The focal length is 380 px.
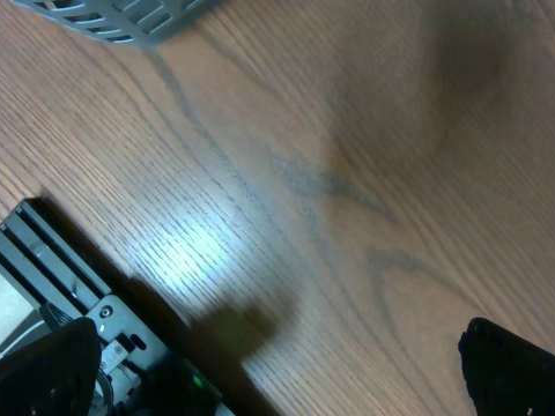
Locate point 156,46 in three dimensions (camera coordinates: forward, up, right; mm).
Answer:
(314, 135, -102)

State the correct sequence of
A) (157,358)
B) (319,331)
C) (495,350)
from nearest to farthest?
(495,350) → (157,358) → (319,331)

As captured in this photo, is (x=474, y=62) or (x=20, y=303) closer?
(x=474, y=62)

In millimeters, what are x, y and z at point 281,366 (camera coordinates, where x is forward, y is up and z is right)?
(327, -139, 4)

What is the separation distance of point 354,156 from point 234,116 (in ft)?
0.347

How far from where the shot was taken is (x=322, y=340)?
0.324 meters

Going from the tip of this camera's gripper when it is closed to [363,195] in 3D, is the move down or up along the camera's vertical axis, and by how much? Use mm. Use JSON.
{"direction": "up", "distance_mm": 44}

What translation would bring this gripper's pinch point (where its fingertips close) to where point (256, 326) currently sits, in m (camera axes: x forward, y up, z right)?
(0.231, -0.069, -0.018)

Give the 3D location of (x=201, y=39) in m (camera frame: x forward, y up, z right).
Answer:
(0.312, 0.140, -0.063)

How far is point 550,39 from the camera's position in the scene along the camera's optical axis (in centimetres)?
29.8

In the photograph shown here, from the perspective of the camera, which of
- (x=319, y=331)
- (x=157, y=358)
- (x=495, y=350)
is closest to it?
(x=495, y=350)

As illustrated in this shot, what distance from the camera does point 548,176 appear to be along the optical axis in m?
0.305

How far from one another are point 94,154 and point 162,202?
0.239ft

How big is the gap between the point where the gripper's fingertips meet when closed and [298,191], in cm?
22.7

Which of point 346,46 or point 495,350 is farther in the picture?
point 346,46

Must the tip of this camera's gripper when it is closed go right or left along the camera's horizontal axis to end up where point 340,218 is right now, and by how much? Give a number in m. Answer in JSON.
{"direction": "right", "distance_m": 0.054}

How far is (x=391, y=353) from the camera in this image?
0.321m

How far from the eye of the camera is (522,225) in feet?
1.013

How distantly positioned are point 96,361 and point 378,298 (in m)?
0.262

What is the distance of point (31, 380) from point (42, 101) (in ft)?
1.056

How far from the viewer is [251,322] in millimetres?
326

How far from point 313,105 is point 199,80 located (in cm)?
9.8

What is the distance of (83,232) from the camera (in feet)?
1.077

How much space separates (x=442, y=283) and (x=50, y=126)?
0.362 metres

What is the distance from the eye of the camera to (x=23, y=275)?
0.314m

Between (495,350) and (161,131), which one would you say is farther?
(161,131)

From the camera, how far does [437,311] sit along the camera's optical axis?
31.7 centimetres
